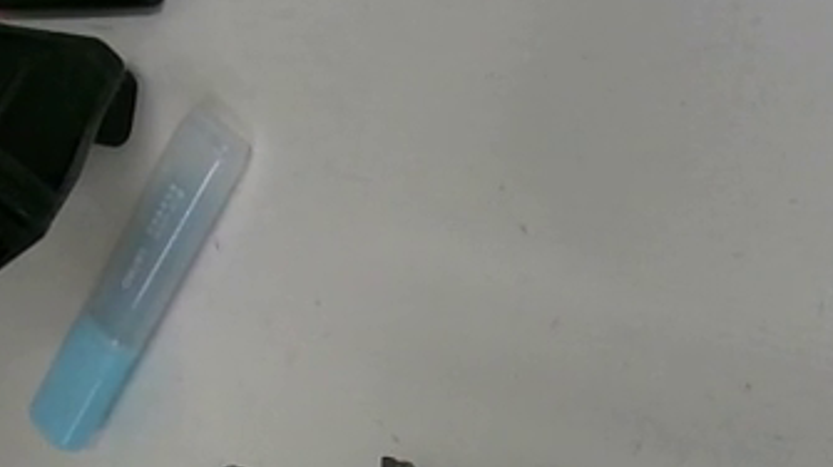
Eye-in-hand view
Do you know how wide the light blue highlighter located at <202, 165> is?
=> 2.3 centimetres
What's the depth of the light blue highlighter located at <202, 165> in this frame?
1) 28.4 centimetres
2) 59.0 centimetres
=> 1
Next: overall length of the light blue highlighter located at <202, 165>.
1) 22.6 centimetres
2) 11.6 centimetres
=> 2
